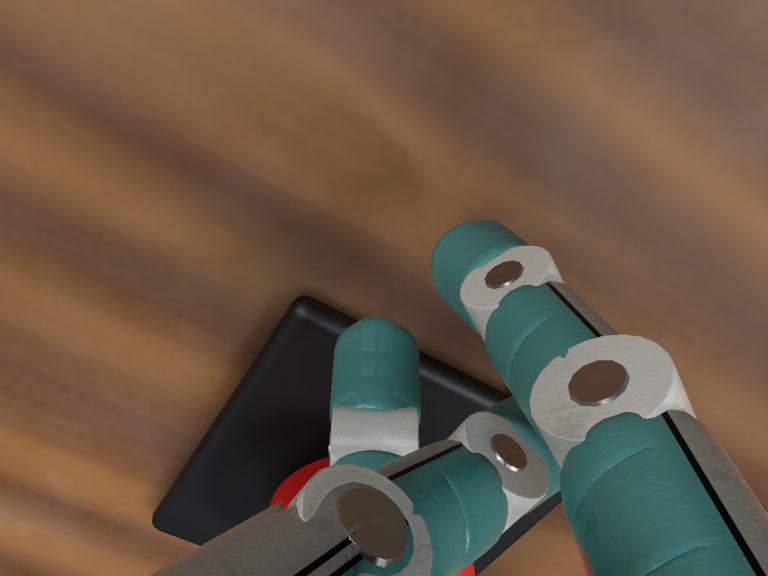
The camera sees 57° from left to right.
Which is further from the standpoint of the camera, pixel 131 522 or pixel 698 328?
pixel 131 522

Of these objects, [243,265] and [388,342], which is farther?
[243,265]

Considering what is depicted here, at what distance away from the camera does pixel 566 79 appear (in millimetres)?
145

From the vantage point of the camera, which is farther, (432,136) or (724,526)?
(432,136)

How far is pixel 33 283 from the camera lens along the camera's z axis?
0.573ft

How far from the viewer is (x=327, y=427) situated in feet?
0.62

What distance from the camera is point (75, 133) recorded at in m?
0.15

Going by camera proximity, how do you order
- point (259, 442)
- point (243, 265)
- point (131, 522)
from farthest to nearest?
point (131, 522), point (259, 442), point (243, 265)

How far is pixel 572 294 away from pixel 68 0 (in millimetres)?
111

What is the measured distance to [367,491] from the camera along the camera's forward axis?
0.08m

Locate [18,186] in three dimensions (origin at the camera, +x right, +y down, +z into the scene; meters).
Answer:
(-0.083, -0.023, 0.160)

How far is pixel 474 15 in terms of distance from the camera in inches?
5.43

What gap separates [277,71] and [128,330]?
0.08 metres

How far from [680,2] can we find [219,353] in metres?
0.13

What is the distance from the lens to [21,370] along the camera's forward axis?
190 mm

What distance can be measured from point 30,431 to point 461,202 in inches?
5.54

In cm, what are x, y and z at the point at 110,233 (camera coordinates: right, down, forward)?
(-6.5, -1.3, 16.6)

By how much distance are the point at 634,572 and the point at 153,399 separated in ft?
0.52

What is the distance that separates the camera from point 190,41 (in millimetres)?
142

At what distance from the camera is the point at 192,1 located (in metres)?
0.14

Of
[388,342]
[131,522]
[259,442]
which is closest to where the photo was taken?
[388,342]

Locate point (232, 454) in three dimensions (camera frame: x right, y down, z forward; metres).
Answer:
(-0.042, 0.046, 0.195)

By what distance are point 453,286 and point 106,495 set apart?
149mm
